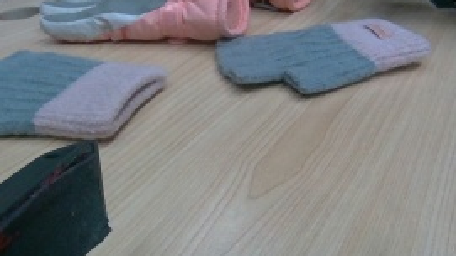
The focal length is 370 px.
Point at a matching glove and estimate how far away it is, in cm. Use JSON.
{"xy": [323, 56], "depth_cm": 28.1}
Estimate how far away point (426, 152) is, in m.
0.204
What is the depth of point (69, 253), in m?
0.079
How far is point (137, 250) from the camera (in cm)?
15.6
